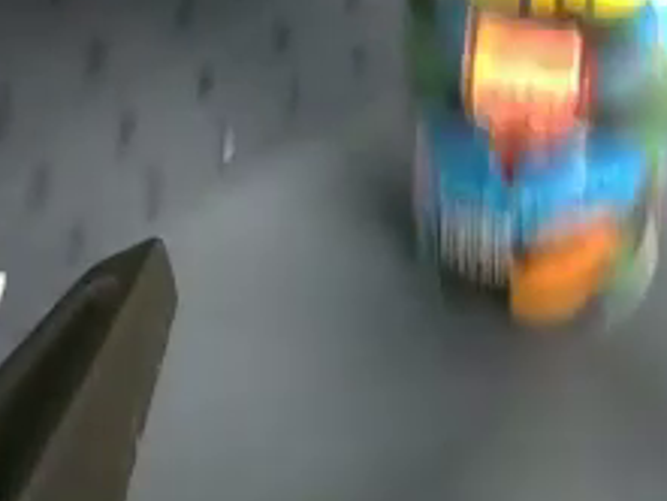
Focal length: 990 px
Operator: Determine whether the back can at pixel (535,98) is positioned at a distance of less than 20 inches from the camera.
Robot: Yes.
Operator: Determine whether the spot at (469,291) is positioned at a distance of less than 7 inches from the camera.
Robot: No.
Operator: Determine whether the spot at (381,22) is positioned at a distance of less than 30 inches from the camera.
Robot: Yes.
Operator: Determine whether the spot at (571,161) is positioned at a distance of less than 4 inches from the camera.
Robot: No.
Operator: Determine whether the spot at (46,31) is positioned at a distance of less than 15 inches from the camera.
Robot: Yes.
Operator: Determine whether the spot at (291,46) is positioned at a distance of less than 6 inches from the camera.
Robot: No.
